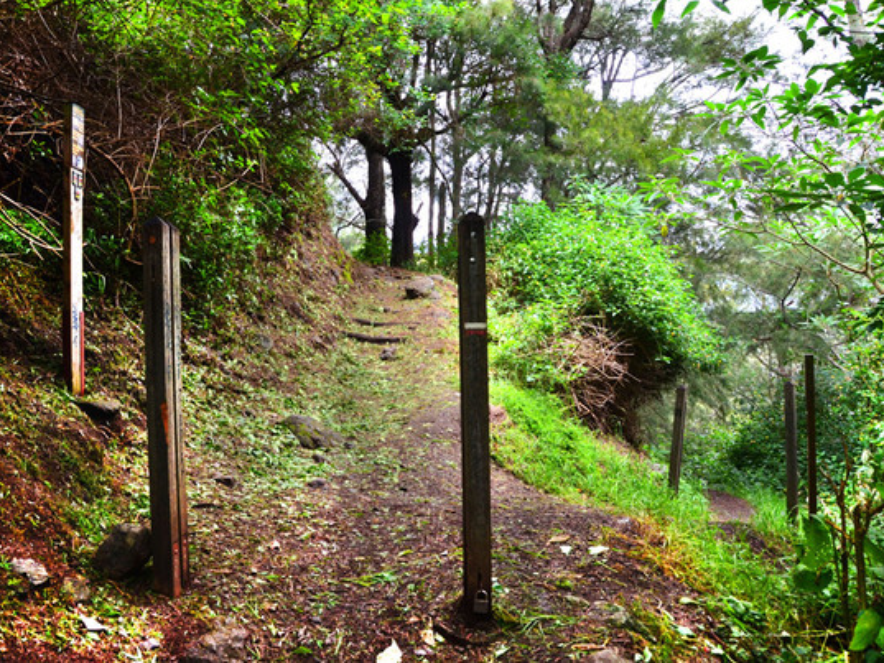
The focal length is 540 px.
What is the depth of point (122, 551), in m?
2.70
